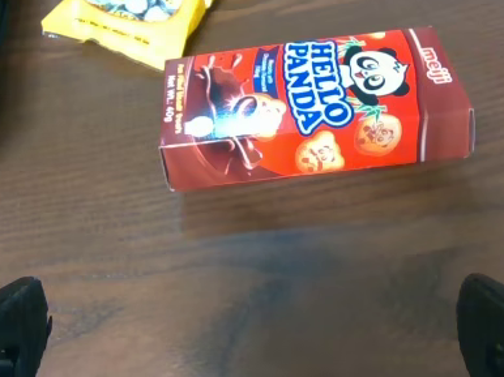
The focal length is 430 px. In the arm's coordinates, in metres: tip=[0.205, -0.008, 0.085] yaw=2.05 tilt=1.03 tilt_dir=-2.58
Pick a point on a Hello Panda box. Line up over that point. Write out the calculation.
Hello Panda box: at (341, 103)
Going straight down, the gripper lands at: (275, 368)
Gap right in the picture ≈ 0.036 m
Gap up in the picture ≈ 0.102 m
Picture right, in the arm's axes = (cos(yaw), sin(yaw)) = (cos(2.05), sin(2.05)) = (-0.461, 0.887)
Picture up, in the arm's axes = (-sin(yaw), cos(yaw)) = (-0.887, -0.461)
Move = gap right × picture right + gap up × picture up = 0.036 × (-0.461, 0.887) + 0.102 × (-0.887, -0.461) = (-0.107, -0.015) m
Target = tip + move = (0.205, -0.008) + (-0.107, -0.015) = (0.098, -0.023) m
Distance to move = √((-0.107)² + (-0.015)²) = 0.108 m
Lined up to begin with (within 0.02 m)? 0.108 ≥ 0.02, so no
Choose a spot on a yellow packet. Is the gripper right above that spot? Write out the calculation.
Yellow packet: at (135, 9)
Going straight down, the gripper lands at: (275, 368)
Gap right in the picture ≈ -0.084 m
Gap up in the picture ≈ 0.211 m
Picture right, in the arm's axes = (cos(yaw), sin(yaw)) = (cos(2.05), sin(2.05)) = (-0.461, 0.887)
Picture up, in the arm's axes = (-sin(yaw), cos(yaw)) = (-0.887, -0.461)
Move = gap right × picture right + gap up × picture up = -0.084 × (-0.461, 0.887) + 0.211 × (-0.887, -0.461) = (-0.148, -0.172) m
Target = tip + move = (0.205, -0.008) + (-0.148, -0.172) = (0.057, -0.180) m
Distance to move = √((-0.148)² + (-0.172)²) = 0.227 m
Lined up (within 0.02 m)? 0.227 ≥ 0.02, so no
